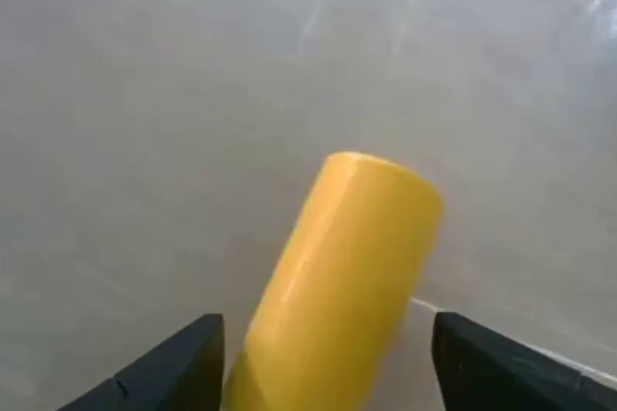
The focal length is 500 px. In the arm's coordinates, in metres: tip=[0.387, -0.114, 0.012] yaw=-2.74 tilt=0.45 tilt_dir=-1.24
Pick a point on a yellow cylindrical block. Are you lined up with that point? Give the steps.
Yellow cylindrical block: at (334, 295)
Where the gripper would land: (342, 339)
Offset right in the image ≈ -0.003 m
Offset up in the image ≈ 0.009 m
Image right, in the arm's axes = (cos(yaw), sin(yaw)) = (cos(-2.74), sin(-2.74)) = (-0.920, -0.391)
Image up, in the arm's axes = (-sin(yaw), cos(yaw)) = (0.391, -0.920)
Move = offset right * image right + offset up * image up = -0.003 * (-0.920, -0.391) + 0.009 * (0.391, -0.920) = (0.006, -0.007) m
Goal = tip + move = (0.387, -0.114) + (0.006, -0.007) = (0.393, -0.121) m
Distance to move = sqrt(0.006^2 + (-0.007)^2) = 0.009 m
Lined up (within 0.02 m)? 0.009 < 0.02, so yes
